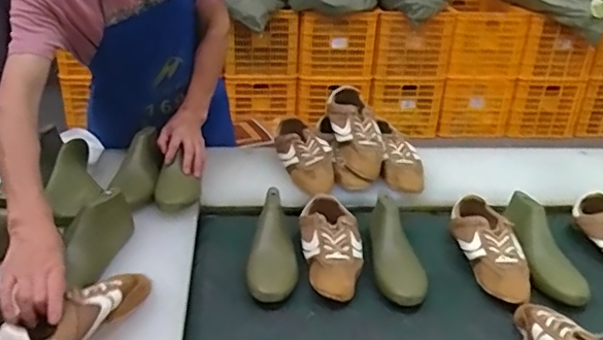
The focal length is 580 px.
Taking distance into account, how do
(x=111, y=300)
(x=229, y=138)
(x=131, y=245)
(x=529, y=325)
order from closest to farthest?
(x=111, y=300) < (x=529, y=325) < (x=131, y=245) < (x=229, y=138)

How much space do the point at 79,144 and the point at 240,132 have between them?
2.586ft

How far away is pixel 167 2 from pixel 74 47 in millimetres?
208

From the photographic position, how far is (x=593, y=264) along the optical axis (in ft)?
3.744

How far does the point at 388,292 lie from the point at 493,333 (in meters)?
0.178

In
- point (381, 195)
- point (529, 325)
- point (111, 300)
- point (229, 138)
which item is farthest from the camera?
point (229, 138)

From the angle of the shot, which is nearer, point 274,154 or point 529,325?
point 529,325

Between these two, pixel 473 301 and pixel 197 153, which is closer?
pixel 473 301

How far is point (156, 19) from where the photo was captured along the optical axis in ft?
3.802

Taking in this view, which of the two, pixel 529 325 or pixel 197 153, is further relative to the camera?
pixel 197 153

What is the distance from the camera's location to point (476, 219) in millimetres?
1119

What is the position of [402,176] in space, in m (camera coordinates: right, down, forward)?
(0.219, 0.014, 1.270)

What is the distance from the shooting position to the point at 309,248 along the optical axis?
1068 millimetres

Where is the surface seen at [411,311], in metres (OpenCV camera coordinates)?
(0.186, 0.240, 0.995)

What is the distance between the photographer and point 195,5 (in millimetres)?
1221

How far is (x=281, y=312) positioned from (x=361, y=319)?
13.1 centimetres

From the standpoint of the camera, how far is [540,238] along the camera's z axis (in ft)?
3.539

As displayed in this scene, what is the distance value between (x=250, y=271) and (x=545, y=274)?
1.689 ft

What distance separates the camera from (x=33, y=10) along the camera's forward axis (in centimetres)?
101.9

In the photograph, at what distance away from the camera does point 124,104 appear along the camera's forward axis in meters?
1.254

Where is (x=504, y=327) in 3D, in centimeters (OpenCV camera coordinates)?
(33.4, 25.9, 97.5)

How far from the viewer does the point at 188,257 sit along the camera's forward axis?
40.60 inches

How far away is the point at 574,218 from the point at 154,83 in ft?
3.044
